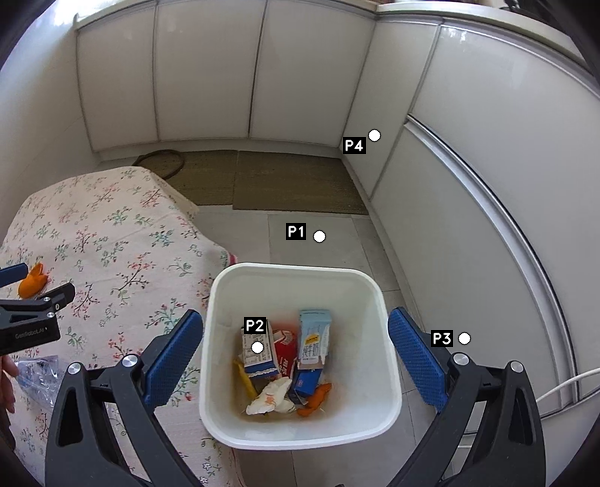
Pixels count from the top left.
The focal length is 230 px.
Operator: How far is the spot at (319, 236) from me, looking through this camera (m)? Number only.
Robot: 0.718
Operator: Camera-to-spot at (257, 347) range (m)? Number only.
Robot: 0.377
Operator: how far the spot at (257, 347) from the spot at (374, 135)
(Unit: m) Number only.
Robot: 0.706
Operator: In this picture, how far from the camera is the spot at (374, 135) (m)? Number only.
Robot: 0.675
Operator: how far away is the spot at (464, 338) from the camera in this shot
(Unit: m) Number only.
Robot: 0.336
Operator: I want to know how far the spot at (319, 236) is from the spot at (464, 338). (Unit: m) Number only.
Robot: 0.506
